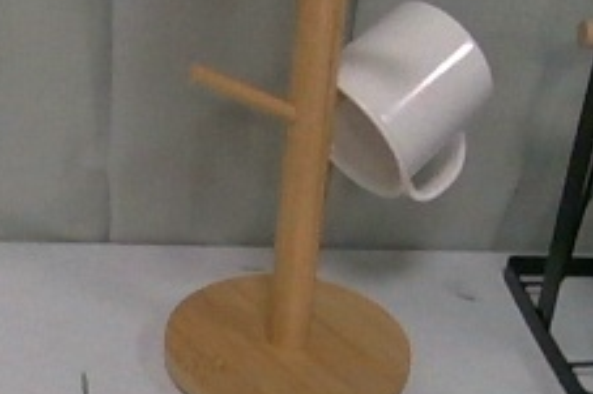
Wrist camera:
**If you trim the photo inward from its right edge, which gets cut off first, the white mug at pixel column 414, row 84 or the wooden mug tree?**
the white mug

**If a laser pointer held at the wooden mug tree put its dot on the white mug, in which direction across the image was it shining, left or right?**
right

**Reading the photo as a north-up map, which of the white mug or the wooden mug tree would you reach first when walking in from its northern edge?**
the white mug

